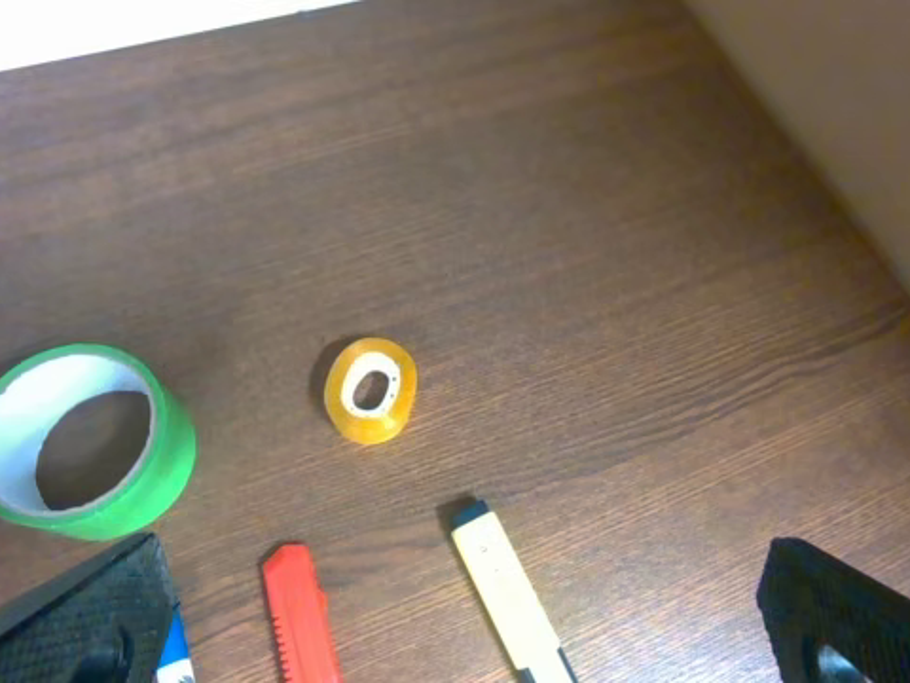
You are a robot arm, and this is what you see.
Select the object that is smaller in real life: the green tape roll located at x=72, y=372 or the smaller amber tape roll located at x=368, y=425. the smaller amber tape roll
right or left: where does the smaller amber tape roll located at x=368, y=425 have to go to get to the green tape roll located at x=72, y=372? left
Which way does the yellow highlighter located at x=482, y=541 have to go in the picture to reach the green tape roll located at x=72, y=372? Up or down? up
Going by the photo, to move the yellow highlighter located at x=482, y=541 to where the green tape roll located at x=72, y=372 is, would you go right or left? left
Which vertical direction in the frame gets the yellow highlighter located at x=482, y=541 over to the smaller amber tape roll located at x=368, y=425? up
